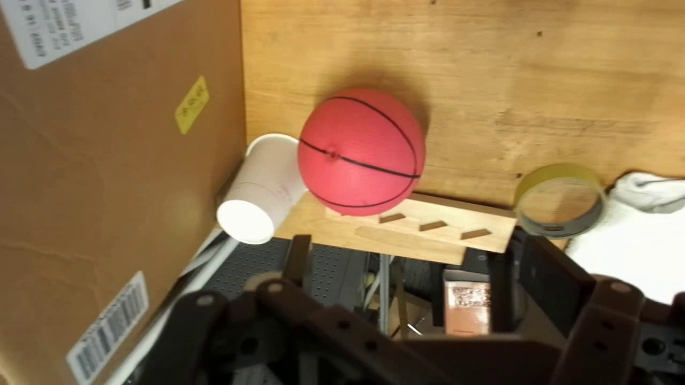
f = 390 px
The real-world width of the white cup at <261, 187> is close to 7 centimetres.
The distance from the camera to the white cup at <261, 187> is 40 centimetres.
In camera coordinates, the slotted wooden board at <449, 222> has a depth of 45 centimetres.
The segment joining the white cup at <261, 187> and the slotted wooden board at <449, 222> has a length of 21 centimetres.
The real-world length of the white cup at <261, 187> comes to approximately 13 centimetres.
